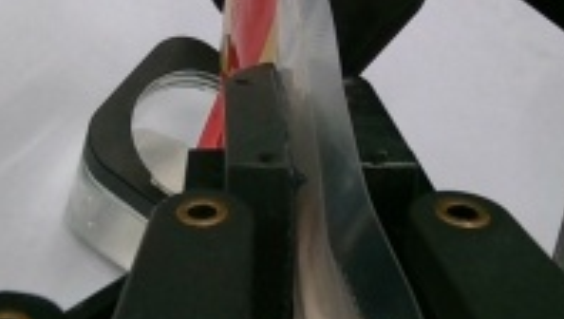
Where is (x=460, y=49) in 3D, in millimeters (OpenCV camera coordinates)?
(124, -77, 438)

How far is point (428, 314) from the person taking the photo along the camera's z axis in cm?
7.5

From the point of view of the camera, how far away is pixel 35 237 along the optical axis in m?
0.275

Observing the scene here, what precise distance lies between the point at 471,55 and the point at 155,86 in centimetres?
27.5

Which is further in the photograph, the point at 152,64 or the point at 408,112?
the point at 408,112

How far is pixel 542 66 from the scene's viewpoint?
465 mm

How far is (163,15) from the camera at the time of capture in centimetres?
35.4

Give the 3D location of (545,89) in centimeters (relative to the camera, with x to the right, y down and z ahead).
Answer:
(18.7, -5.1, 45.4)

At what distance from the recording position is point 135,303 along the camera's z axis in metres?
0.062

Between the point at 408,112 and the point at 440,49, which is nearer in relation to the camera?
the point at 408,112

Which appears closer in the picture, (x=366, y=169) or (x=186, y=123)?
(x=366, y=169)

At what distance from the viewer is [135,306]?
61 millimetres

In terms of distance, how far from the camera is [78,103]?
0.310m

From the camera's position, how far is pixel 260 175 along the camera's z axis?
0.084m

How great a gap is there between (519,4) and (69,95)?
352 millimetres

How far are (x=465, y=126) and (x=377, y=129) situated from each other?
1.082 feet

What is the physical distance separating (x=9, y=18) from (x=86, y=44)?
4.2 cm

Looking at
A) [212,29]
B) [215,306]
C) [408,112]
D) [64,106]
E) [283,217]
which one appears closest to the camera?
[215,306]

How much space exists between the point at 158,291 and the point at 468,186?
349mm

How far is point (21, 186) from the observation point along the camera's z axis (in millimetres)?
281

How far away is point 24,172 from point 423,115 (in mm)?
242

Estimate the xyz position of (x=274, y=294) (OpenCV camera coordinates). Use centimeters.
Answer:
(-0.1, 1.9, 8.9)

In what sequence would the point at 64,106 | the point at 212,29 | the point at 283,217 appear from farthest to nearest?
the point at 212,29 > the point at 64,106 > the point at 283,217
